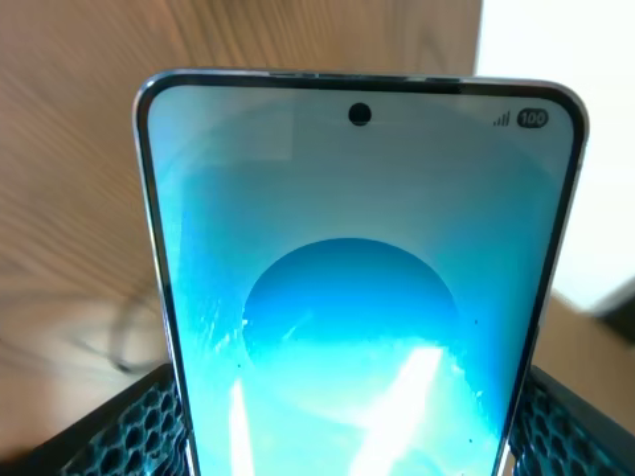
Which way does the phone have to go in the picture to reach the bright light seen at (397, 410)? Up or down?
down

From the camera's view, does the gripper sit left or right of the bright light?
left

